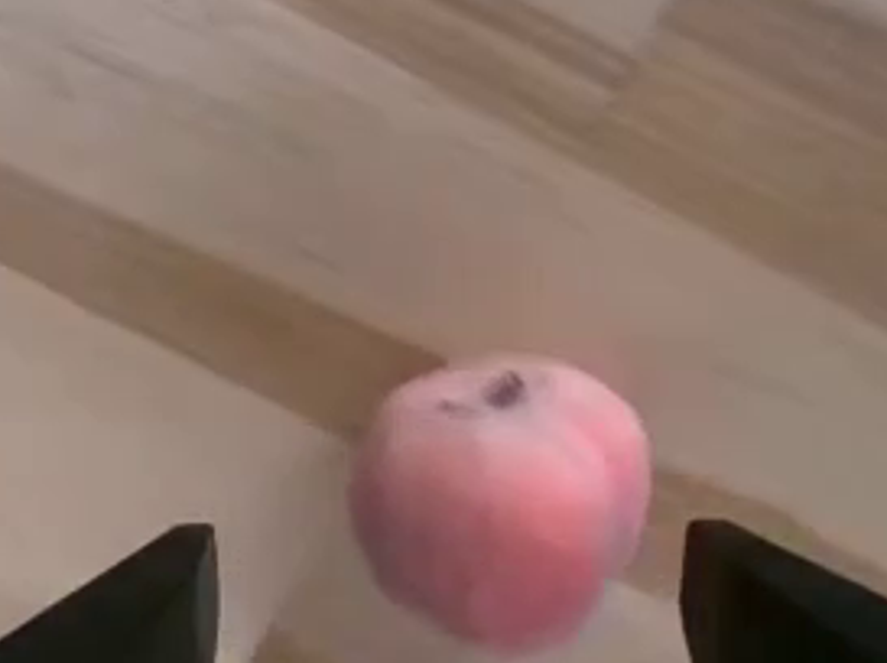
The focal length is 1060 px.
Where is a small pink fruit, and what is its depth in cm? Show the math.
Position in the image: (498, 479)
Edge pixels: (372, 430), (628, 558)
Size in the image = sqrt((628 - 372)**2 + (558 - 430)**2) = 286 px
Physical size ~ 3.1 cm
Depth = focal length * physical size / size in the image = 1060 * 3.1 / 286 = 11.5 cm
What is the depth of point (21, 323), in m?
0.137
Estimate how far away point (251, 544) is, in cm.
14.4
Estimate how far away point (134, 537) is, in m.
0.146
